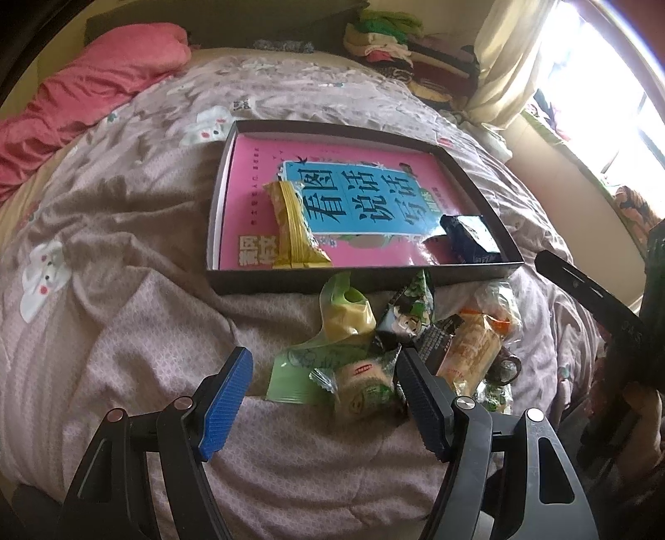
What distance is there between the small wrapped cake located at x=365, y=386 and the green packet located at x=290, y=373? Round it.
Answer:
4 cm
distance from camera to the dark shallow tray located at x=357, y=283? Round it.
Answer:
18 cm
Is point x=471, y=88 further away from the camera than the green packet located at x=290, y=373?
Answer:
yes
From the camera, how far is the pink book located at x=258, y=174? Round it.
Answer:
24 cm
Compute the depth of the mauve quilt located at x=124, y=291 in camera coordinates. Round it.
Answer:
14 cm
